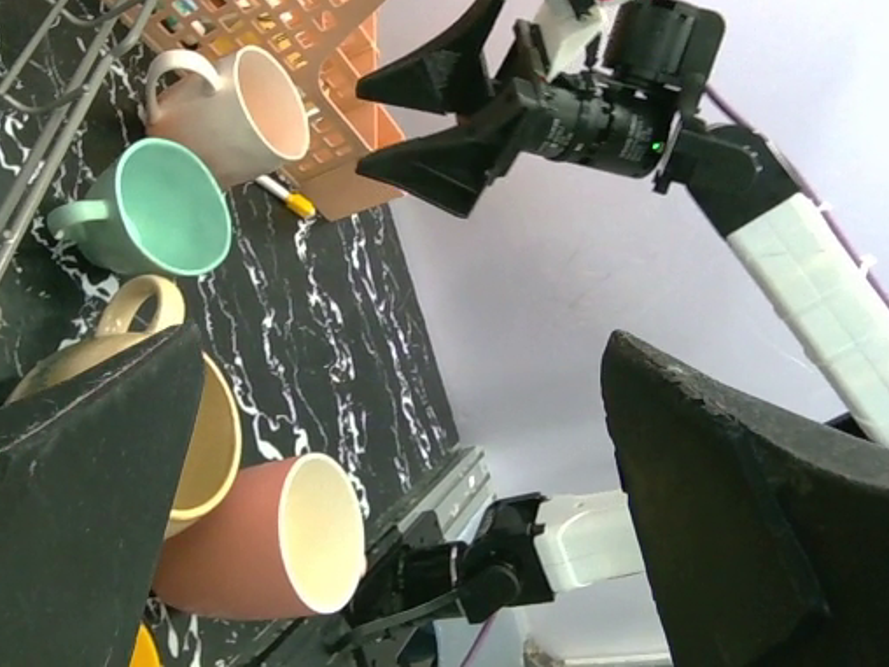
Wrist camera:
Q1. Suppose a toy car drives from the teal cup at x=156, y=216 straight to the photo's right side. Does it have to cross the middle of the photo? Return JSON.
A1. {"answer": "yes"}

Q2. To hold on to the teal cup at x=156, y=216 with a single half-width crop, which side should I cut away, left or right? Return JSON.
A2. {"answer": "right"}

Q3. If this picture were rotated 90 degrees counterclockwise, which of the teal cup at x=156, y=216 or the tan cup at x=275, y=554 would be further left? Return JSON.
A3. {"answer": "the teal cup"}

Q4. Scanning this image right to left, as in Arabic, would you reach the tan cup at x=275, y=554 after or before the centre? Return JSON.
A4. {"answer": "after"}

